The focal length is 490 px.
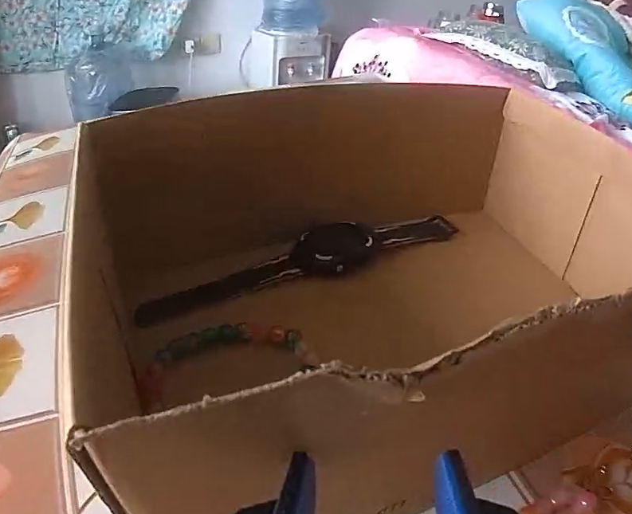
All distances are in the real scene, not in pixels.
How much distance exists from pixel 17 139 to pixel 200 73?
1.512m

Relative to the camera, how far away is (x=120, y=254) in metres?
0.286

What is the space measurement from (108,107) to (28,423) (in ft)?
5.516

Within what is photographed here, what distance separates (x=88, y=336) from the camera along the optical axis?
0.133m

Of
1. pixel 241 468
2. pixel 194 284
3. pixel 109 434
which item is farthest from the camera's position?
pixel 194 284

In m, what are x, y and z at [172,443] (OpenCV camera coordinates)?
(-0.031, 0.038, 0.095)

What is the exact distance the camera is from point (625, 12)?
57.15 inches

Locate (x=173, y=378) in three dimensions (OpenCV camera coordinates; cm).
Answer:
(-7.2, 5.8, 23.4)

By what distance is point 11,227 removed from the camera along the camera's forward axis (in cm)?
37.6

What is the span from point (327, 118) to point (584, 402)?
0.698ft

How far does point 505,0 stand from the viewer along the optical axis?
85.27 inches

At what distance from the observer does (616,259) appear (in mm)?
265

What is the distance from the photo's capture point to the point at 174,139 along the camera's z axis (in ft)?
0.872

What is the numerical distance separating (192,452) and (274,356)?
0.486ft

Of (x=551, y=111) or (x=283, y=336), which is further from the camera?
(x=551, y=111)

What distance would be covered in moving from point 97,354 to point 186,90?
6.682 feet

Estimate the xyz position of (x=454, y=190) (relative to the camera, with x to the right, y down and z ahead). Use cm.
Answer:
(10.1, -5.1, 35.4)

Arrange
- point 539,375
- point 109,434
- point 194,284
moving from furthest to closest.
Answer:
point 194,284 → point 539,375 → point 109,434

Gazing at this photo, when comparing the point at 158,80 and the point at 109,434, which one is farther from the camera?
the point at 158,80

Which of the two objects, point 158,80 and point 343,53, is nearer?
point 343,53

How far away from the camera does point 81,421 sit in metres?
0.093

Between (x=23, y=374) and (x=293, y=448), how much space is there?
8.30 inches

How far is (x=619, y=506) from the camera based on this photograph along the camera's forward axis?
17.9cm
